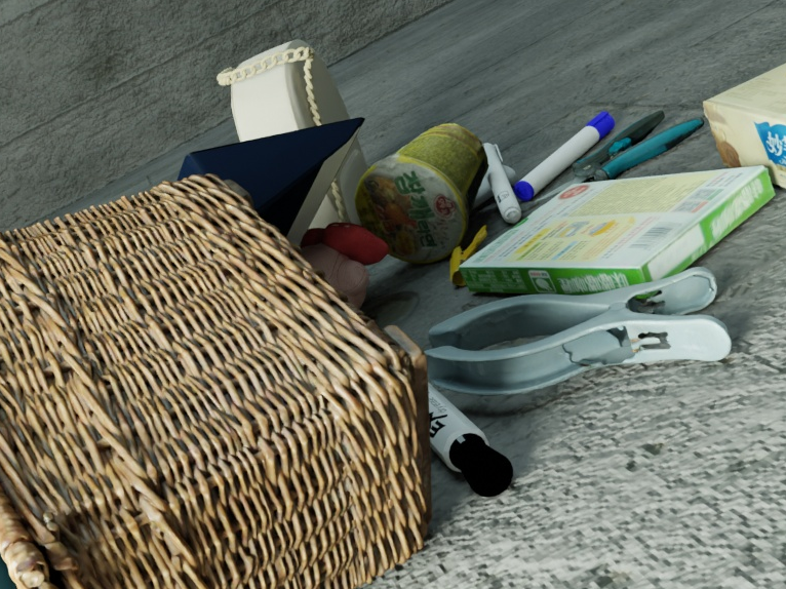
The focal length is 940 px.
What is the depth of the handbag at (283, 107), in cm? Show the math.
Edges: (264, 50), (330, 223)
True span across the view: about 19.3 cm
Apparent span = sqrt((330 - 264)^2 + (223 - 50)^2) = 185 px
Distance = focal length * true span / apparent span = 940 * 19.3 / 185 = 98.1 cm
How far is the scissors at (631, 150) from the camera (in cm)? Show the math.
Edges: (583, 180), (700, 118)
True span across the view: about 11.1 cm
Apparent span = sqrt((700 - 583)^2 + (180 - 118)^2) = 132 px
Distance = focal length * true span / apparent span = 940 * 11.1 / 132 = 79.0 cm
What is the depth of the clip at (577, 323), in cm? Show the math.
Edges: (429, 374), (726, 326)
True span across the view: about 16.2 cm
Apparent span = sqrt((726 - 429)^2 + (374 - 326)^2) = 301 px
Distance = focal length * true span / apparent span = 940 * 16.2 / 301 = 50.6 cm
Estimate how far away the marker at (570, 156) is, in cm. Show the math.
Edges: (516, 197), (611, 116)
True span across the view: about 11.5 cm
Apparent span = sqrt((611 - 516)^2 + (197 - 116)^2) = 125 px
Distance = focal length * true span / apparent span = 940 * 11.5 / 125 = 86.5 cm
